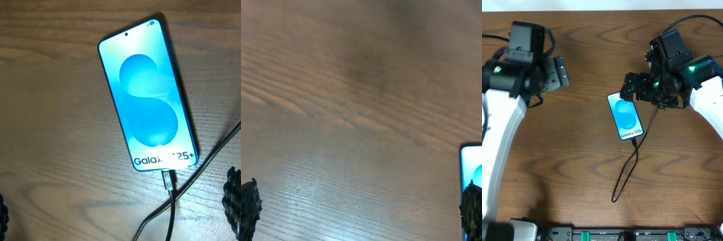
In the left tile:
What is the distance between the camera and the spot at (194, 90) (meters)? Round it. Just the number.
0.23

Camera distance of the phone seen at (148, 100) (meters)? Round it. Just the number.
0.24

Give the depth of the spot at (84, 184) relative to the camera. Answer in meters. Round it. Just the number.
0.31

